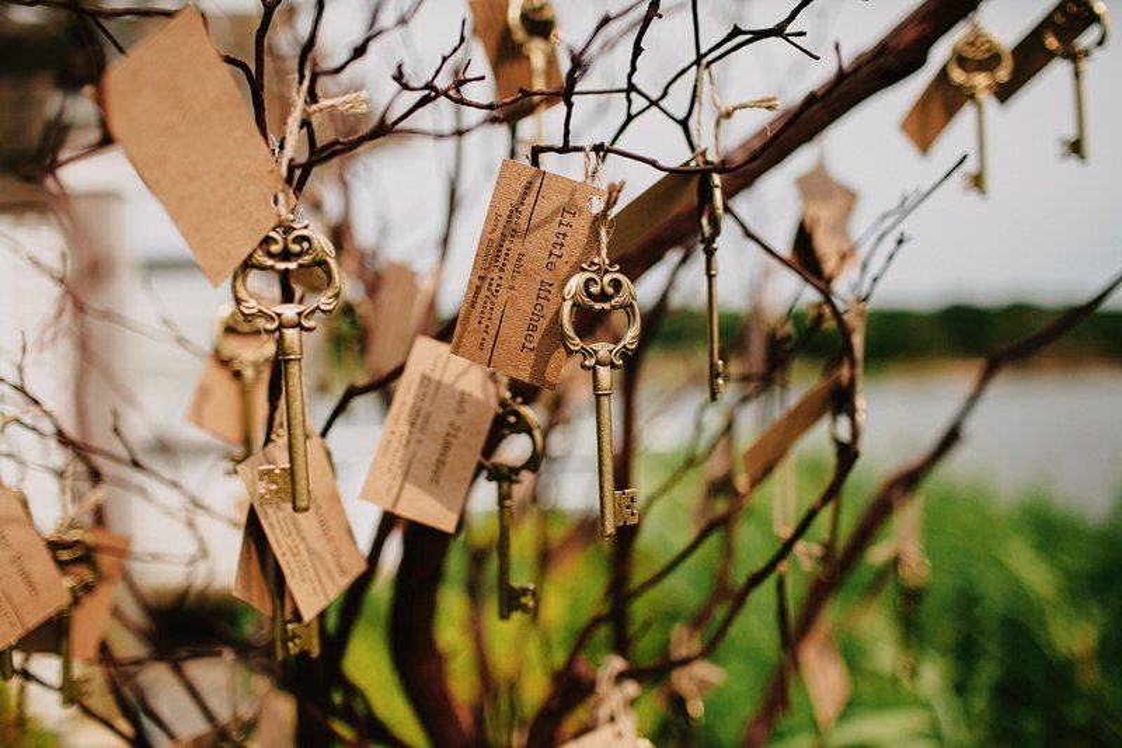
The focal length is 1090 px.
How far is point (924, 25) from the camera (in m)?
0.350
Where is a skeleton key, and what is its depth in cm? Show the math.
Position in the image: (289, 344)
Endpoints: (292, 223), (292, 507)
Size in the image = 507 - 223 = 284 px
Physical size ≈ 7.8 cm
Distance = focal length * physical size / size in the image = 1090 * 7.8 / 284 = 29.9 cm
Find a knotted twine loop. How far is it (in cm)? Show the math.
Position in the image: (295, 131)
Endpoints: (276, 216), (326, 98)
Size in the image = sqrt((326 - 276)^2 + (216 - 98)^2) = 128 px
Physical size ≈ 3.5 cm
Distance = focal length * physical size / size in the image = 1090 * 3.5 / 128 = 29.8 cm
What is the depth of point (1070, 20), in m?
0.377
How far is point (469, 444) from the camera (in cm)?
35.3
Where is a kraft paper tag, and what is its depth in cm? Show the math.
Position in the image: (194, 141)
Endpoints: (149, 37), (241, 258)
Size in the image = sqrt((241 - 149)^2 + (258 - 37)^2) = 239 px
Physical size ≈ 6.0 cm
Distance = focal length * physical size / size in the image = 1090 * 6.0 / 239 = 27.4 cm
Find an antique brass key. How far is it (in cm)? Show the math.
Position in the image: (603, 362)
Endpoints: (600, 244), (614, 533)
Size in the image = sqrt((614 - 600)^2 + (533 - 244)^2) = 289 px
Physical size ≈ 8.3 cm
Distance = focal length * physical size / size in the image = 1090 * 8.3 / 289 = 31.3 cm
